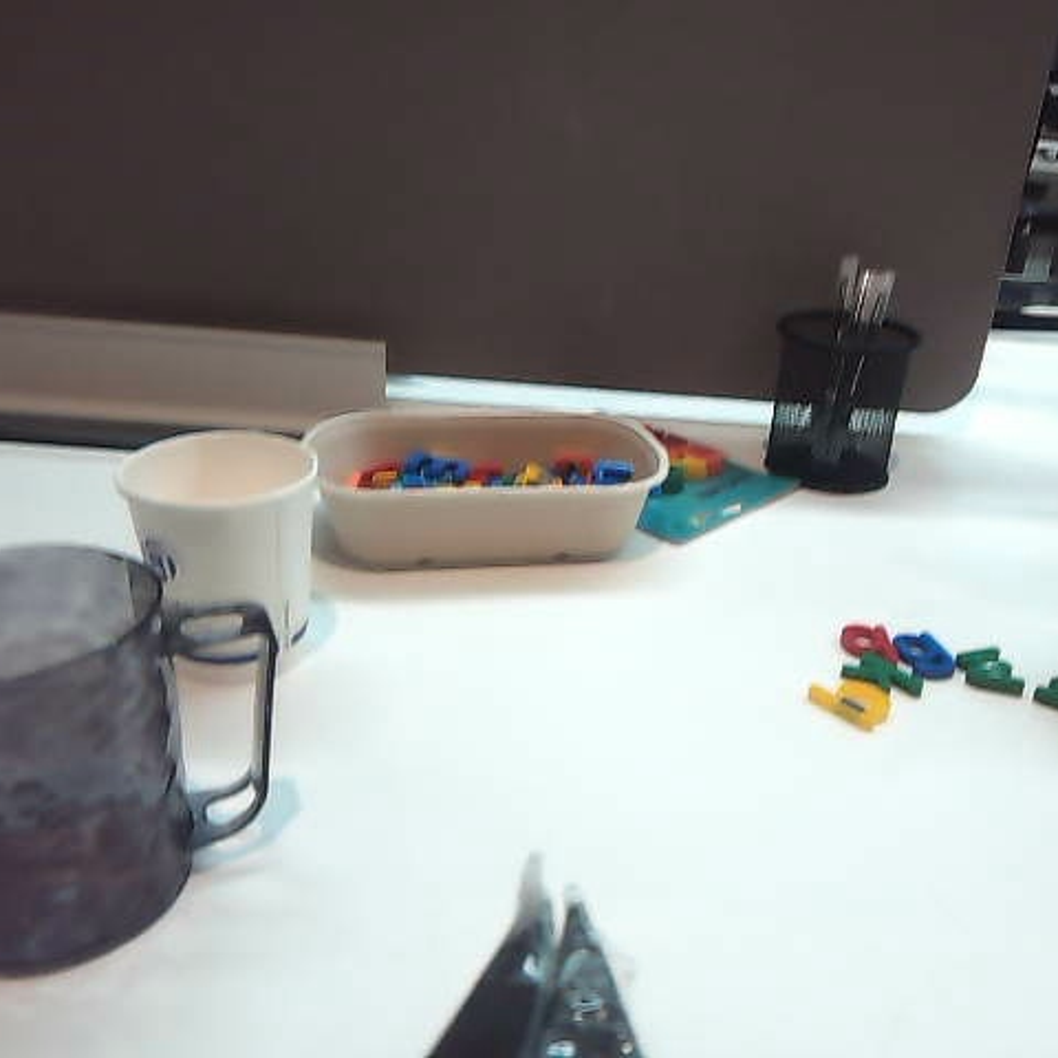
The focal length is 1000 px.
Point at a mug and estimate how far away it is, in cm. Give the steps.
Location: (69, 827)
Edges: (103, 552), (103, 951)
Apparent size = 951 − 552 = 399 px
Physical size ≈ 11.3 cm
Distance from the camera = focal length × physical size / apparent size = 1000 × 11.3 / 399 = 28.3 cm
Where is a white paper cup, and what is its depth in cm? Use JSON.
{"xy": [221, 479], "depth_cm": 42.3}
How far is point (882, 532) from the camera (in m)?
0.60
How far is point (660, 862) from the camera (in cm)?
33.5
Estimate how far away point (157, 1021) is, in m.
0.27
